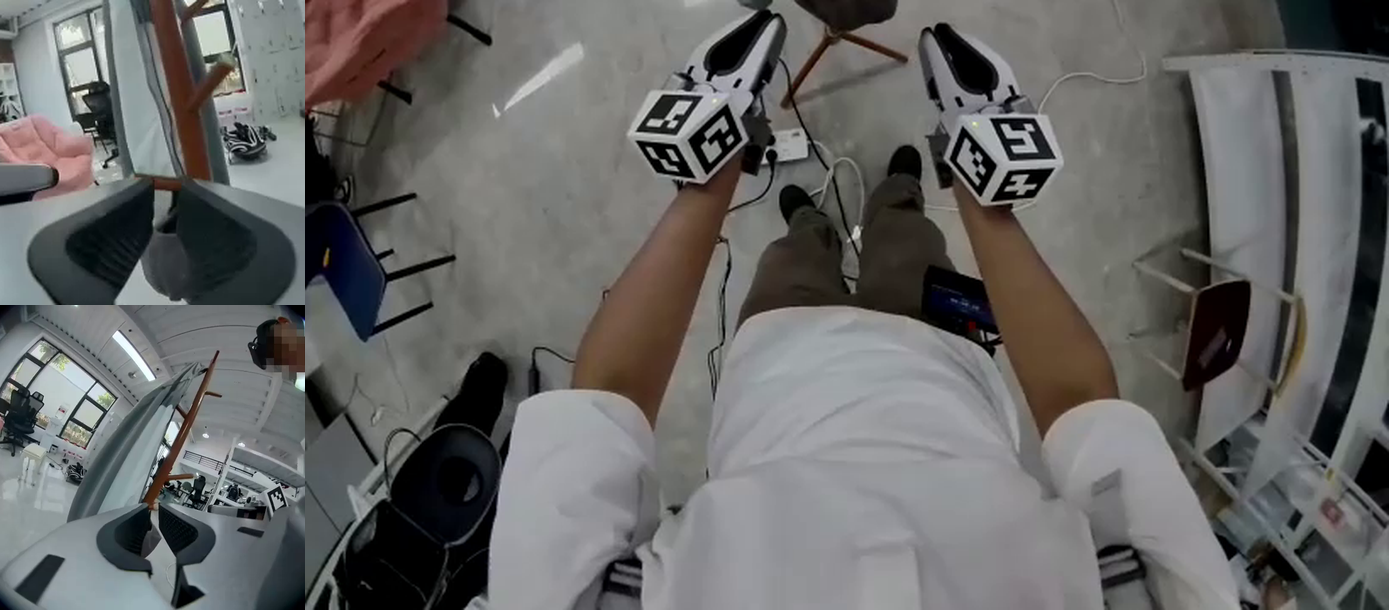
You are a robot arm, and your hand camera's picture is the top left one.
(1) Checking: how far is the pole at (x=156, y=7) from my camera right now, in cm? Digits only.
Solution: 20.1
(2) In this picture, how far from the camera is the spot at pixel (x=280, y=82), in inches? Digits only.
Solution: 92.5
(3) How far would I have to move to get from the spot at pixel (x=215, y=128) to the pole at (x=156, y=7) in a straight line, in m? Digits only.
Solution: 0.222
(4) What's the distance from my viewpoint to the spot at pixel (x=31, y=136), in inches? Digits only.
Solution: 68.5
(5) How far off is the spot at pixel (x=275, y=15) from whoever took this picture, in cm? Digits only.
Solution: 196.3
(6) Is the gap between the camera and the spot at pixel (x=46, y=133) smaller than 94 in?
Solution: Yes
